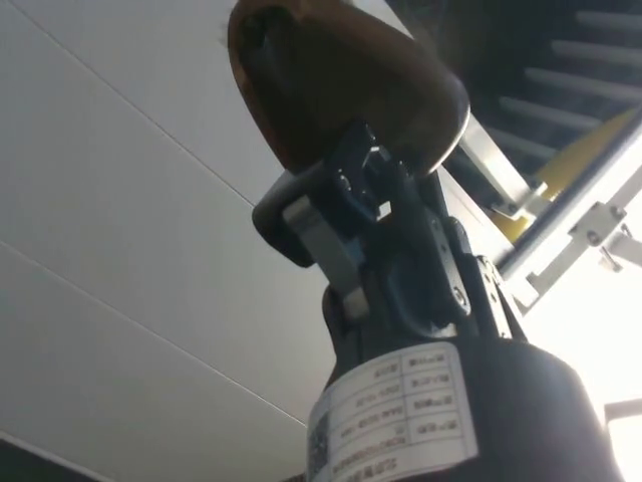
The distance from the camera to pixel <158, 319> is 153cm.
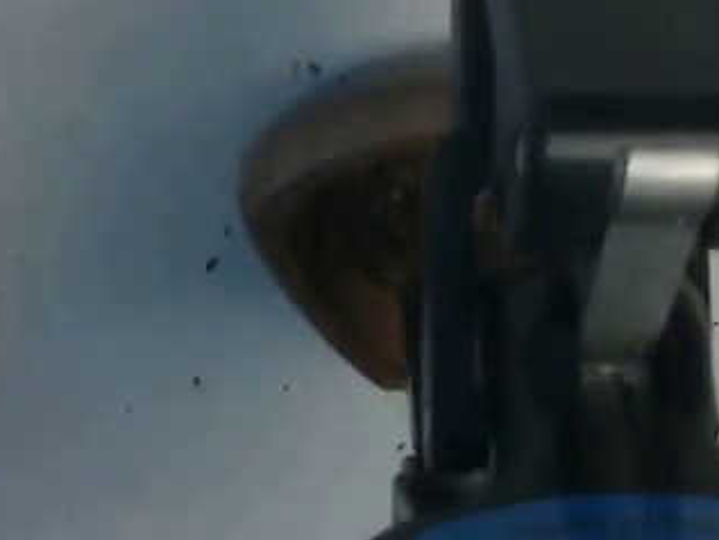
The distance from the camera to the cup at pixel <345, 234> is 30cm.
